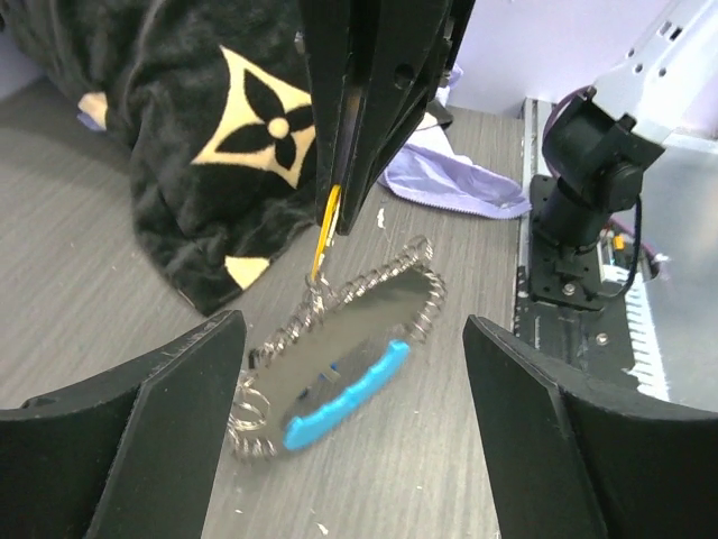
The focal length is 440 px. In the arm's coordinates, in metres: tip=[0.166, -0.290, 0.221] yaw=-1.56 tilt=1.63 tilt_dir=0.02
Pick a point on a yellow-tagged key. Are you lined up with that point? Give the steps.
Yellow-tagged key: pixel (332, 202)
Spot straight below the gripper: (341, 500)
Gap right in the image ≈ -0.009 m
Gap up in the image ≈ 0.068 m
Image right, in the arm's axes = (cos(yaw), sin(yaw)) = (cos(-1.56), sin(-1.56)) = (0.011, -1.000)
Image up, in the arm's axes = (-sin(yaw), cos(yaw)) = (1.000, 0.011)
Move = gap right × image right + gap up × image up = -0.009 × (0.011, -1.000) + 0.068 × (1.000, 0.011) = (0.068, 0.010) m
New position = tip + move = (0.166, -0.290) + (0.068, 0.010) = (0.234, -0.280) m
Length of the move = √(0.068² + 0.010²) = 0.069 m
Lined up (within 0.02 m)? 0.069 ≥ 0.02, so no
